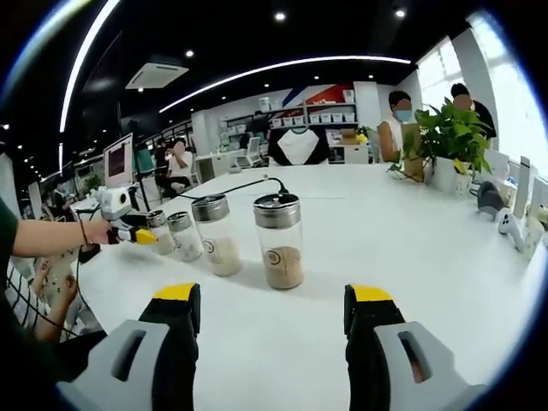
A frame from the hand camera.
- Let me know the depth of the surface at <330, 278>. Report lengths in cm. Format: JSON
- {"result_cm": 23.4}
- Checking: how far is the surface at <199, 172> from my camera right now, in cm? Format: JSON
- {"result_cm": 370.2}
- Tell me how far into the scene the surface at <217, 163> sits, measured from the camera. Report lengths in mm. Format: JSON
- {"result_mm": 3446}
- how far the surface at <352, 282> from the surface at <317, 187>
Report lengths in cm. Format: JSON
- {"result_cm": 46.0}
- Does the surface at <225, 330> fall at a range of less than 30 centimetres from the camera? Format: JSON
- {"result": true}
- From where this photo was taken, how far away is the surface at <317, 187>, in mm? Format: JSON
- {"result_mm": 639}
